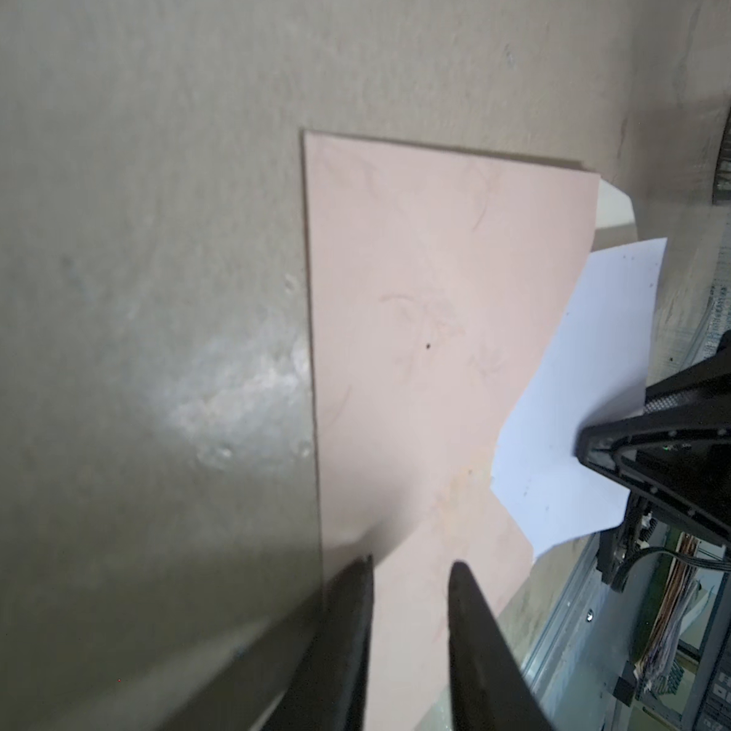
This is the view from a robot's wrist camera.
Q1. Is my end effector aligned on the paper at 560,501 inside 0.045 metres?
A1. No.

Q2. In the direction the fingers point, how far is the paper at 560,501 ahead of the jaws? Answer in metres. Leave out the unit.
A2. 0.070

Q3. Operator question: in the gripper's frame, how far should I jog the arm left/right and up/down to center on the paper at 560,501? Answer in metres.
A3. right: 0.068 and down: 0.048

